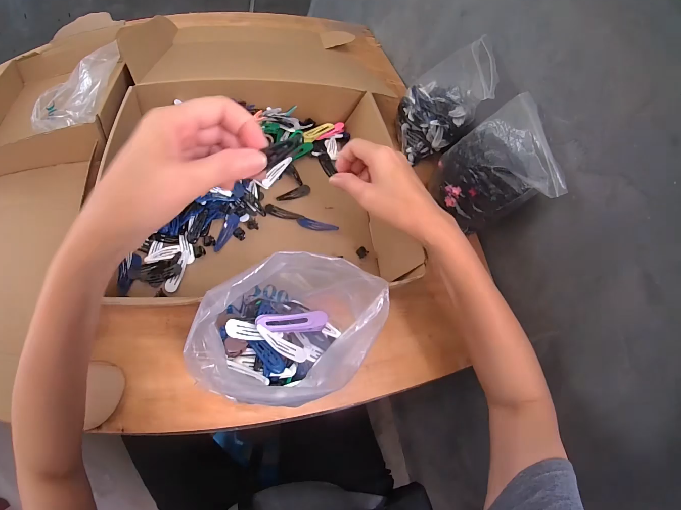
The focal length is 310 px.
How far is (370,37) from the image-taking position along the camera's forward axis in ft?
2.114

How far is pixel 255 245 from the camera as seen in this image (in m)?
0.333

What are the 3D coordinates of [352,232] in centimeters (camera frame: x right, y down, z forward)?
(1.5, -2.7, 37.5)

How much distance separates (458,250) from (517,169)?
5.73 inches

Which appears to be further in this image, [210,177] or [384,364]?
[384,364]

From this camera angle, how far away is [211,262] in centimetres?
31.0

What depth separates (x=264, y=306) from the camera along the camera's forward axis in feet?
0.820

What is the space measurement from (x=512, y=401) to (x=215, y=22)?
0.821 metres

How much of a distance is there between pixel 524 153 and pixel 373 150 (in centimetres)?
18.3

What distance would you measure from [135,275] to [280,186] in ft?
0.663

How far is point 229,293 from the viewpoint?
0.171 metres

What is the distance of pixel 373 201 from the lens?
27.1cm

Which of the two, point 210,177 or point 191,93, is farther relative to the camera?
point 191,93

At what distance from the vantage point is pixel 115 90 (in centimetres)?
27.0

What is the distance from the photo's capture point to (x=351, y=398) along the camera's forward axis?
299mm

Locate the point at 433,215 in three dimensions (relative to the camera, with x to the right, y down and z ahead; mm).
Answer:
(80, -34, 258)

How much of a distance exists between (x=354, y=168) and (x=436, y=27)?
39.4cm

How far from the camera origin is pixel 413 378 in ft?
1.082

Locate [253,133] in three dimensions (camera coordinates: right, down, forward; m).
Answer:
(-0.052, -0.074, 0.175)

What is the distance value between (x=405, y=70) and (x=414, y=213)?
1.607ft
